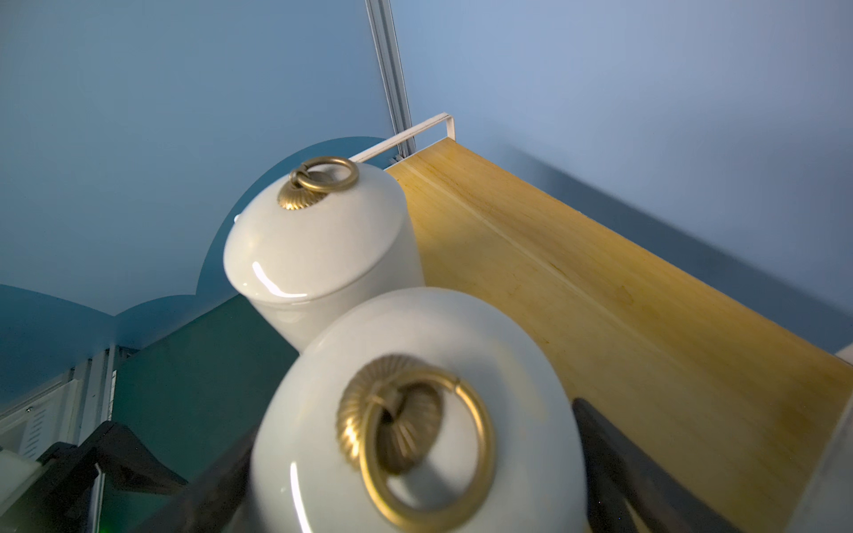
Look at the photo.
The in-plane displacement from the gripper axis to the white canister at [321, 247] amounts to 3.6 cm to the left and 4.4 cm up.
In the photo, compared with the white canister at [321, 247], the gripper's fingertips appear lower.
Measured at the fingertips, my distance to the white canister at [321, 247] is 6.5 cm.
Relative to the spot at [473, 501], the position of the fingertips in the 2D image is higher.
